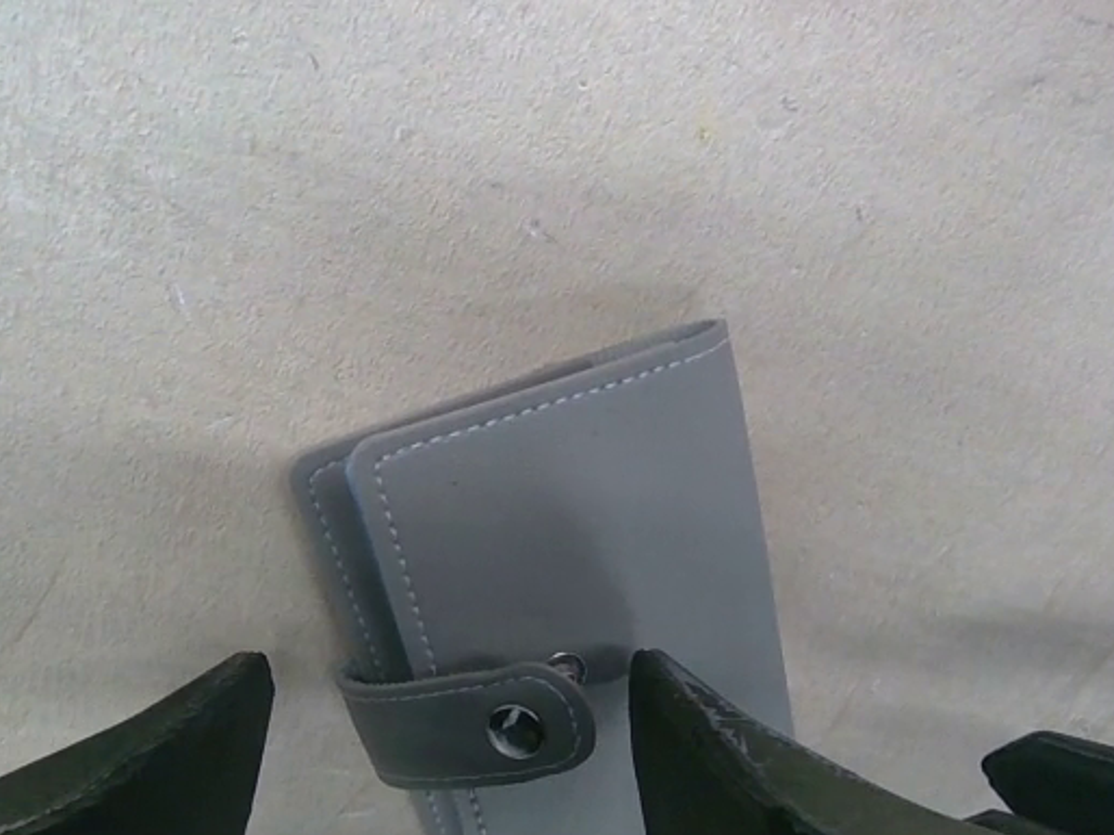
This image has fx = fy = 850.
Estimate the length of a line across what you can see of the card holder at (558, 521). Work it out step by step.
True size ≈ 8.3 cm
Edges: (350, 712), (769, 568)
Size in the image = √((769 − 350)² + (712 − 568)²) = 443 px
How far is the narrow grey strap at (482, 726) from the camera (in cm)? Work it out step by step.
True size ≈ 4.1 cm
Edges: (358, 731), (592, 722)
Size in the image = √((592 − 358)² + (731 − 722)²) = 234 px
Depth = focal length × true size ÷ size in the image = 850 × 4.1 ÷ 234 = 14.9 cm
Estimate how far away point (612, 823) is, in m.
0.168
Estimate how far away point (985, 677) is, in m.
0.202
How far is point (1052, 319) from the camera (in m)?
0.174
